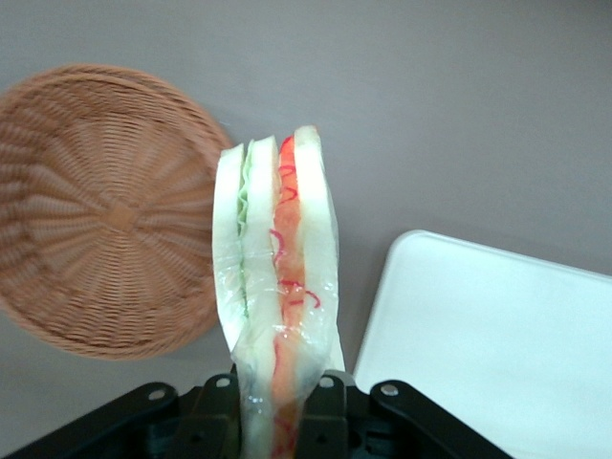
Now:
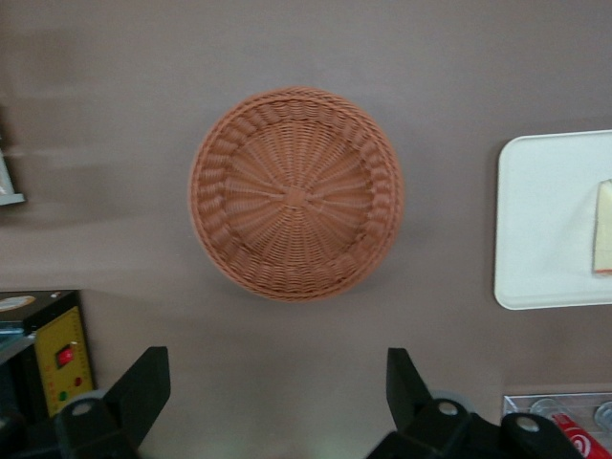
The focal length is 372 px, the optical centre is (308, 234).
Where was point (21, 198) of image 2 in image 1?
out of view
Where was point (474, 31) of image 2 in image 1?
[403, 85]
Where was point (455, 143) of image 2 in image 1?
[345, 213]
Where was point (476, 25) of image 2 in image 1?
[407, 79]
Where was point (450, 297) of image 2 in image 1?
hidden
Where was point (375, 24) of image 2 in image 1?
[285, 33]
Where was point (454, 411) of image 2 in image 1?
on the gripper
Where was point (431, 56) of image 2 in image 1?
[344, 98]
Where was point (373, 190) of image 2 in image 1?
hidden
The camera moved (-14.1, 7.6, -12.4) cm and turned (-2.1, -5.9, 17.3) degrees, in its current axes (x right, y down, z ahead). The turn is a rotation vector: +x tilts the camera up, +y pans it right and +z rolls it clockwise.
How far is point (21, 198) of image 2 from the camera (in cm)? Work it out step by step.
Match in image 1: out of view, so can't triangulate
Estimated depth ≈ 55.9 cm
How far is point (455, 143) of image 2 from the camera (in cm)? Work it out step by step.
Match in image 1: (345, 213)
Lens distortion: small
With the camera's turn undone = (345, 213) rotated by (2.1, 5.9, -17.3) degrees = (374, 183)
Parallax in x = 374 - 455 = -81 px
Pixels from centre = 374 - 308 = 66 px
Depth = (focal length · move right - pixels from centre · move ahead) / parallax = (372 · (-14.1) - 66 · (-12.4)) / (-81) = (-5245.2 - (-818.4)) / (-81) = -4426.8 / (-81) = 54.7 cm
